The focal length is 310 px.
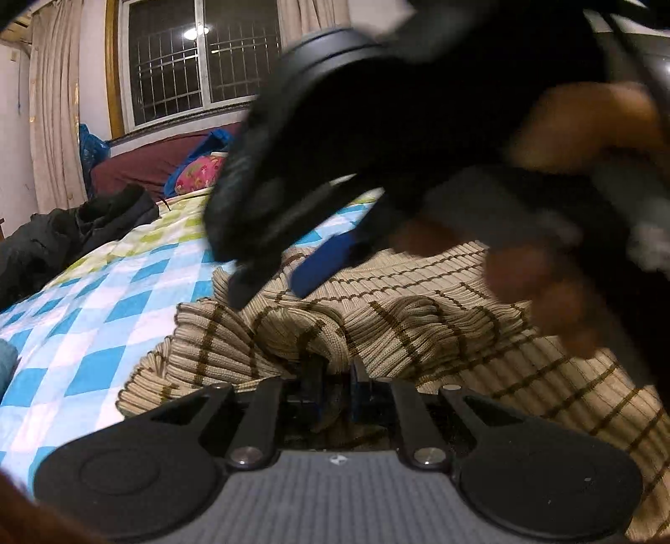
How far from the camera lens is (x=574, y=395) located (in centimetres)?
13.8

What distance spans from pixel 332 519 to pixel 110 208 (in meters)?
0.913

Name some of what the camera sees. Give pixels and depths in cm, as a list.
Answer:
- beige ribbed sweater [439, 318]: 19.3 cm
- blue-and-white checked bedsheet [104, 310]: 29.5 cm

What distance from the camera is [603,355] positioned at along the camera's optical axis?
15.6cm

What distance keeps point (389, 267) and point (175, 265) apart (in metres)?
0.290

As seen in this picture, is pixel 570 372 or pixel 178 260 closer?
pixel 570 372

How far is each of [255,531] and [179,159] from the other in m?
2.108

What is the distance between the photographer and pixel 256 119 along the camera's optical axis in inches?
2.76

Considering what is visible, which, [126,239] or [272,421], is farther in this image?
[126,239]

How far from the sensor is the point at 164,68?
1673mm

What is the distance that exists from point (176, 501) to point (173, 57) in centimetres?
273.8

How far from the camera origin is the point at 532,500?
40mm

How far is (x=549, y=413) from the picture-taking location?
0.134 meters

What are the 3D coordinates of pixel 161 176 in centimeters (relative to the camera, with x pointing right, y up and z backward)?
(-114.1, 73.0, -168.9)

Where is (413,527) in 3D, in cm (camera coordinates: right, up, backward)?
(1.2, -4.0, -4.0)

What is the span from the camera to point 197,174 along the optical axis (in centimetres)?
156.0

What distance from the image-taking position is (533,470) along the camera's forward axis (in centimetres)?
4.8

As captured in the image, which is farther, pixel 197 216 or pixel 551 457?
pixel 197 216
